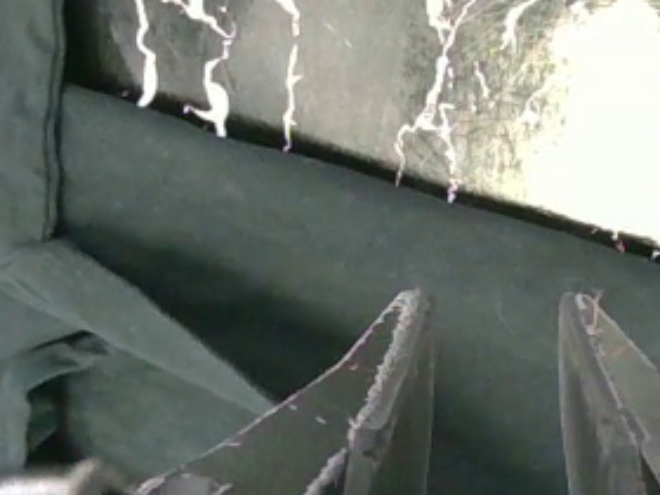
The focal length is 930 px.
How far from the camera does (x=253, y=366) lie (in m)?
0.263

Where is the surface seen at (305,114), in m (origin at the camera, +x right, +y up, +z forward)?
(-0.006, 0.035, 0.243)

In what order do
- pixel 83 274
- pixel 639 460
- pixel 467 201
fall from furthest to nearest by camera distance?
1. pixel 83 274
2. pixel 467 201
3. pixel 639 460

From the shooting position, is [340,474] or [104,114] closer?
[340,474]

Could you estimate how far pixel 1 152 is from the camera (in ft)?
0.948

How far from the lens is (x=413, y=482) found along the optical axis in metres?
0.124

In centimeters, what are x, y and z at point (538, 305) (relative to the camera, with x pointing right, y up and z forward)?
(4.9, -1.4, 21.6)

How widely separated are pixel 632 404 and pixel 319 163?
0.157 metres

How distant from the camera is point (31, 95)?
286 millimetres

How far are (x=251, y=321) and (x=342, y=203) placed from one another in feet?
0.153

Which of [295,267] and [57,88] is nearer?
[295,267]

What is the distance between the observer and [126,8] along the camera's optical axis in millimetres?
270

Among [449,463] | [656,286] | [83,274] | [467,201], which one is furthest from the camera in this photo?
[83,274]

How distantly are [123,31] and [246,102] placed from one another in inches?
1.83

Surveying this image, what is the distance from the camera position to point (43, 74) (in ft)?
0.930

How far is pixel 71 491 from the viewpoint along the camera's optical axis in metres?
0.039

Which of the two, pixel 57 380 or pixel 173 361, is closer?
pixel 173 361

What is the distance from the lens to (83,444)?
34.0cm

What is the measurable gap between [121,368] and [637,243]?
182 mm

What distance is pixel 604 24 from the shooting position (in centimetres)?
18.8

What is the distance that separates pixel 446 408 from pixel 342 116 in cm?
8.0

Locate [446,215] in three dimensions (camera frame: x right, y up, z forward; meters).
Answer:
(0.029, 0.008, 0.224)

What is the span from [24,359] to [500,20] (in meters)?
0.196
